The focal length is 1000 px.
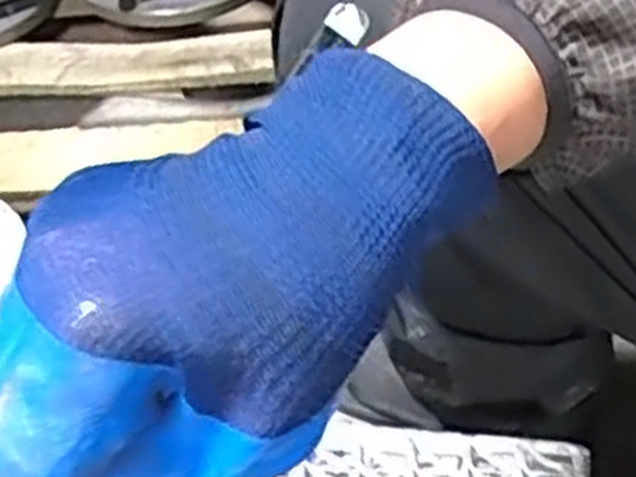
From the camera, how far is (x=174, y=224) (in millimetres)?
232

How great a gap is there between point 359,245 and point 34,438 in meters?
0.084

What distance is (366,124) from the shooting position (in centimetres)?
24.6

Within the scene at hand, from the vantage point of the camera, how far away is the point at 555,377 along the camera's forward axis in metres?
0.632

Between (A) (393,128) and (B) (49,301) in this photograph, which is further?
(A) (393,128)

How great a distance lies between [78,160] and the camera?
0.842m

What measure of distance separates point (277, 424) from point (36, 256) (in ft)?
0.219

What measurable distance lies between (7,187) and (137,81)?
16.9cm

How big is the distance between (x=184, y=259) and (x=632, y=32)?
0.458 feet

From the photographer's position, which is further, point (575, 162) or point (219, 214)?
point (575, 162)

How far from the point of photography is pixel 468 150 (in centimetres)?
25.1

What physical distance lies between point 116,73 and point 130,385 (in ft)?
2.368

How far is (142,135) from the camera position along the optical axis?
2.707 ft

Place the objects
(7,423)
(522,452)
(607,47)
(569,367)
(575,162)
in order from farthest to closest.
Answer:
(569,367)
(522,452)
(575,162)
(607,47)
(7,423)

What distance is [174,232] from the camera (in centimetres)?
23.0

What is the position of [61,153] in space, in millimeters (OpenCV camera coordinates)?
(-212, -70, 827)

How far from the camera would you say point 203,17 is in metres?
0.933

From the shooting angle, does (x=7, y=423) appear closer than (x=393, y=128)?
Yes

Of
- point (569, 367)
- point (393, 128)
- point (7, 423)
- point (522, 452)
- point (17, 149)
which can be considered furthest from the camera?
point (17, 149)

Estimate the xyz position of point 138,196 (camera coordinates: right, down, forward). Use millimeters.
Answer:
(-43, -10, 242)

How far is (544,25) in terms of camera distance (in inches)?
11.00

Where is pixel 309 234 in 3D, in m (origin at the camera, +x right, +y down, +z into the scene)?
(-0.002, -0.001, 0.231)

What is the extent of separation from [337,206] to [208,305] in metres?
0.040
